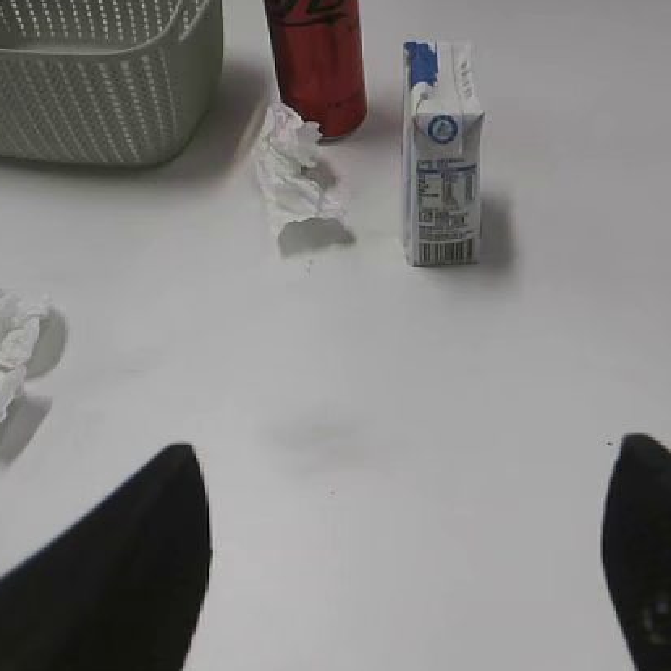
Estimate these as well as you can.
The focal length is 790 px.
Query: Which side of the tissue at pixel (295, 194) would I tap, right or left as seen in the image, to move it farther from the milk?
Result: right
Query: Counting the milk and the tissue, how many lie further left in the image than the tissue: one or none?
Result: none
